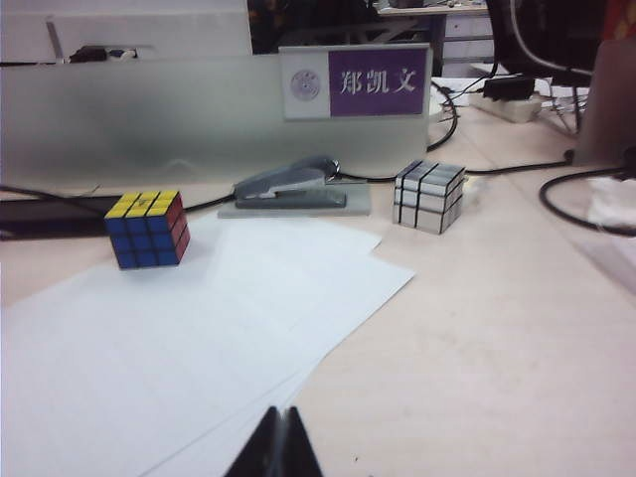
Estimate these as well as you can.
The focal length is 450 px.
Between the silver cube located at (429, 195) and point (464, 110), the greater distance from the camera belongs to point (464, 110).
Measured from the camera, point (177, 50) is 67.2 centimetres away.
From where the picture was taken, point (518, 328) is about 34.6 centimetres away.
